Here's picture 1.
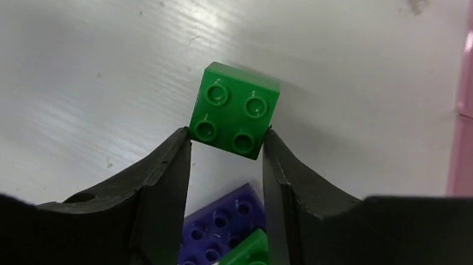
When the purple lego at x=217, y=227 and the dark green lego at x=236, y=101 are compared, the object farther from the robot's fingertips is the purple lego.
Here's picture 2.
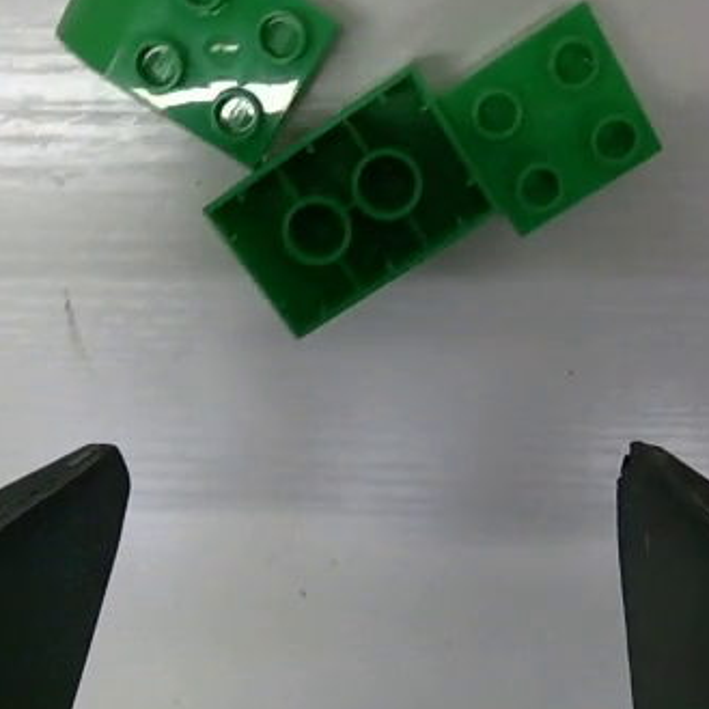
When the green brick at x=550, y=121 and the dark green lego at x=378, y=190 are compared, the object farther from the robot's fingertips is the green brick.
